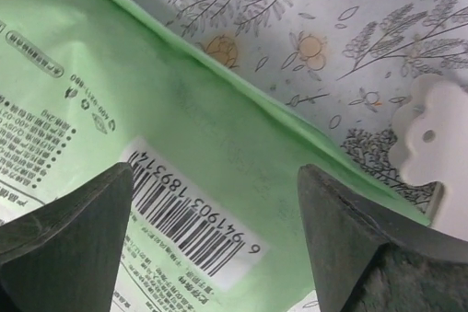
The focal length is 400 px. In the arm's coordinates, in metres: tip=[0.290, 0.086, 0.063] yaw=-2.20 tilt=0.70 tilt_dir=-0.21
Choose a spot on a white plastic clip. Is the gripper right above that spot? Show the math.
White plastic clip: at (455, 125)
Where the gripper would land: (231, 155)
Offset right in the image ≈ 0.089 m
Offset up in the image ≈ 0.012 m
Image right, in the arm's axes = (cos(yaw), sin(yaw)) = (cos(-2.20), sin(-2.20)) = (-0.589, -0.808)
Image up, in the arm's axes = (-sin(yaw), cos(yaw)) = (0.808, -0.589)
Move = offset right · image right + offset up · image up = 0.089 · (-0.589, -0.808) + 0.012 · (0.808, -0.589) = (-0.043, -0.079) m
New position = tip + move = (0.290, 0.086) + (-0.043, -0.079) = (0.247, 0.007) m
Length of the move = √((-0.043)² + (-0.079)²) = 0.090 m
Lined up (within 0.02 m)? 0.090 ≥ 0.02, so no
